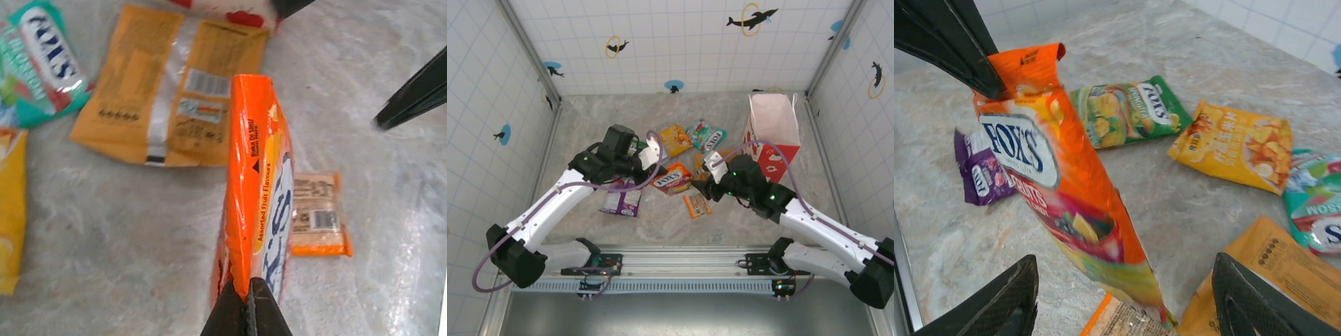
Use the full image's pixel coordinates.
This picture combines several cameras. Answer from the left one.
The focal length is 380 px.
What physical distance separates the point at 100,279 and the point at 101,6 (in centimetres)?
30.1

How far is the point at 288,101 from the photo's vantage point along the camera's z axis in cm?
38.3

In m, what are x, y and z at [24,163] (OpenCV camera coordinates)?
(-0.174, -0.004, 0.341)

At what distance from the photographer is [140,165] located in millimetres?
357

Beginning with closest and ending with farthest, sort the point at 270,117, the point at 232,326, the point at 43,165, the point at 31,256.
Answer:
1. the point at 232,326
2. the point at 270,117
3. the point at 31,256
4. the point at 43,165

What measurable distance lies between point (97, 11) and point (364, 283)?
395 millimetres

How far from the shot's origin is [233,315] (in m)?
0.073

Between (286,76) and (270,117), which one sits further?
(286,76)

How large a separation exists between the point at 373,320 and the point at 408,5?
0.355 metres

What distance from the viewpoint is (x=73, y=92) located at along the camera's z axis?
1.211ft

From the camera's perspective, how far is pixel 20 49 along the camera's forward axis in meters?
0.361

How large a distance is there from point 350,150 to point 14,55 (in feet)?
1.076

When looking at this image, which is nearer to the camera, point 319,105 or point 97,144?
point 97,144

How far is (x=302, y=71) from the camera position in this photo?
1.305 feet

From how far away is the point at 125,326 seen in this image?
30.2 centimetres

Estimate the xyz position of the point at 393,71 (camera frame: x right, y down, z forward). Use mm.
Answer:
(181, -103, 398)

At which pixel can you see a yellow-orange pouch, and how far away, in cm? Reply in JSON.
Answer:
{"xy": [169, 85], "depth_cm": 35.3}

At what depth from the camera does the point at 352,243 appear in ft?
1.066
